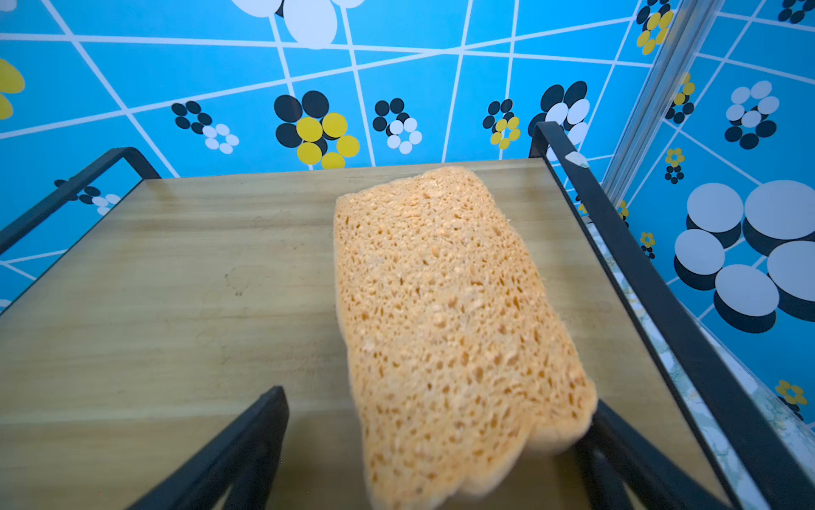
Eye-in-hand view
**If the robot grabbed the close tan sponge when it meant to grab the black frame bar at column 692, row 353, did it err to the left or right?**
Left

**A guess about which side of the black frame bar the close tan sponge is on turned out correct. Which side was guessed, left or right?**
Left

